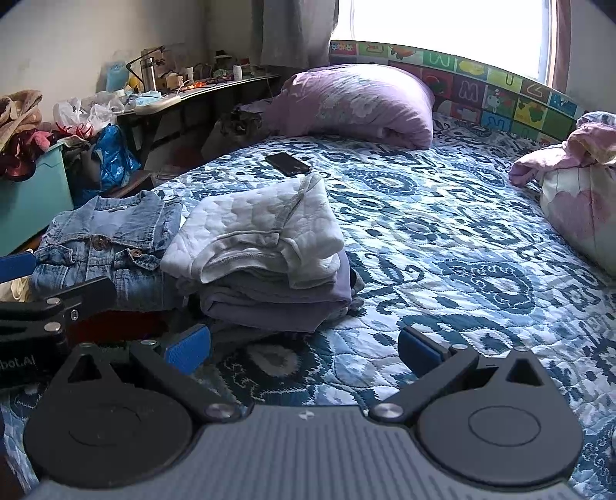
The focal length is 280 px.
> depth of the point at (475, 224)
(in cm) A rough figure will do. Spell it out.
Fifty-nine centimetres.
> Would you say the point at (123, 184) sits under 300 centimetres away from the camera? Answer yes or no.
Yes.
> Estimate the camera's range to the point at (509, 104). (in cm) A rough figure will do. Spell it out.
Ninety-nine centimetres.
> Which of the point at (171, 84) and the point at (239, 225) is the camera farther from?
The point at (171, 84).
